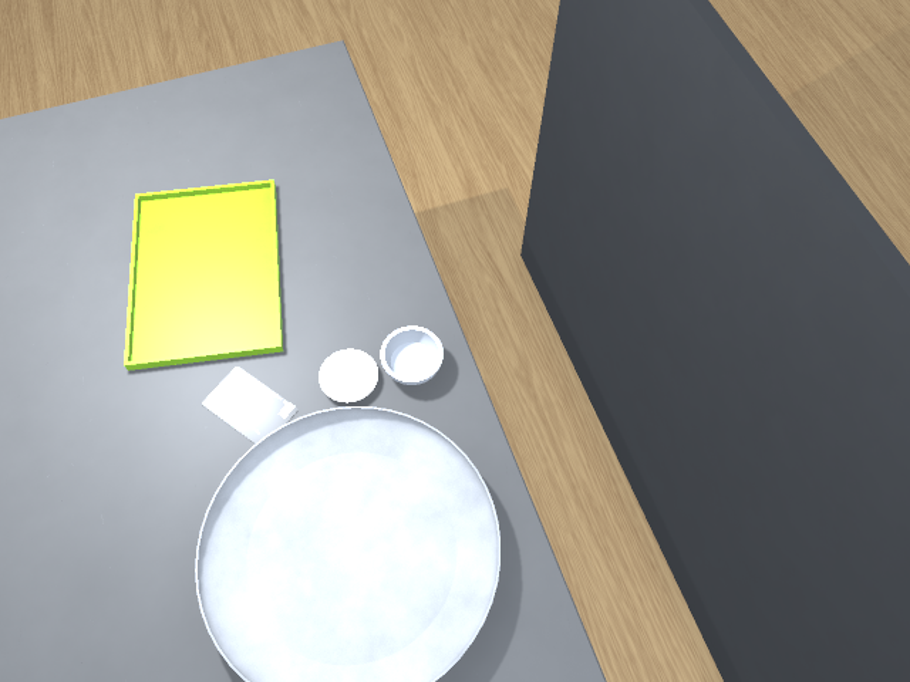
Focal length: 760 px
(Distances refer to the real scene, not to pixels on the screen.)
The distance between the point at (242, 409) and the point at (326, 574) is 19.2 cm.
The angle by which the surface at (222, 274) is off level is 0°.
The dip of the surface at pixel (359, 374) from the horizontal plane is 1°.
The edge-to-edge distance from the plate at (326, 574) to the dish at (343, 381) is 1.7 cm.
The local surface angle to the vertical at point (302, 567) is 90°.
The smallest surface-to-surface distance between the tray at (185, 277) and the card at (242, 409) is 1.1 cm.
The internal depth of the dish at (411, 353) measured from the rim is 1.8 cm.
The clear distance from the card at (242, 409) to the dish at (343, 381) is 3.2 cm.
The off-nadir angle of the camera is 28°.
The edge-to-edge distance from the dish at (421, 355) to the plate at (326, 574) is 3.5 cm.
